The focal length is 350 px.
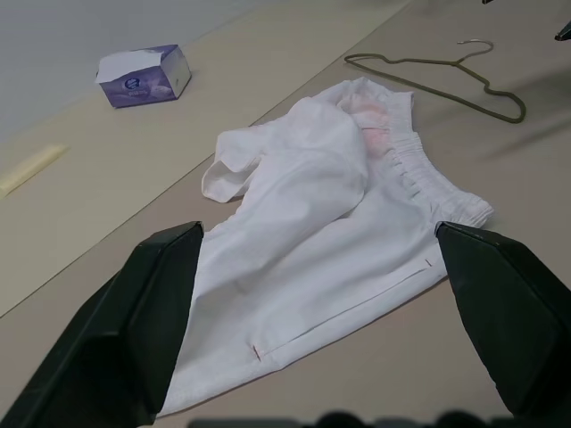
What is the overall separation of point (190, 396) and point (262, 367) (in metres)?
0.050

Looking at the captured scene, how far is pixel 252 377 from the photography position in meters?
0.228

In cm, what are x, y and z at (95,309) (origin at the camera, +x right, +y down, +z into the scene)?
(-3.4, 1.7, 6.2)

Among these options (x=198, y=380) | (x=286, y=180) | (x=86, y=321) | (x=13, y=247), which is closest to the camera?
(x=86, y=321)

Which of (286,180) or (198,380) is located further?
(286,180)

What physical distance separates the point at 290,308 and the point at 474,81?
37.7 cm

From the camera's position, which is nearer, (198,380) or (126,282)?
(126,282)

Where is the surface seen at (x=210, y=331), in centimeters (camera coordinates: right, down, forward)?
(-5.5, 8.4, 25.5)

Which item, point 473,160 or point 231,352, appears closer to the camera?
point 231,352

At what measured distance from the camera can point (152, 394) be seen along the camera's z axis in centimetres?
6.8

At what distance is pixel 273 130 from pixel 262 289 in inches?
7.65

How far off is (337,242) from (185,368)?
0.481 feet

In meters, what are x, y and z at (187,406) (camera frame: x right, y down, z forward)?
(-0.062, 0.122, 0.222)

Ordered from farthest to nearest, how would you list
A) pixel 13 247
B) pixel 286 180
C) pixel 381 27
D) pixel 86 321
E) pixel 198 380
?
pixel 381 27
pixel 13 247
pixel 286 180
pixel 198 380
pixel 86 321

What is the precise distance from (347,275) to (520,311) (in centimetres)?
20.0

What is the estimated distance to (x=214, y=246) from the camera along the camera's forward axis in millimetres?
269

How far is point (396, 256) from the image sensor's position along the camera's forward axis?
27.0 cm

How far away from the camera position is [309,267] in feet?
0.904

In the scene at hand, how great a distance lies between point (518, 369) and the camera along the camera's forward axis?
68 mm

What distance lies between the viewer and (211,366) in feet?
0.776

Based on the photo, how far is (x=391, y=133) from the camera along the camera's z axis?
1.243 feet

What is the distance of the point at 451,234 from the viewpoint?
9.5 cm

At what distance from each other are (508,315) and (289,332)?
186mm
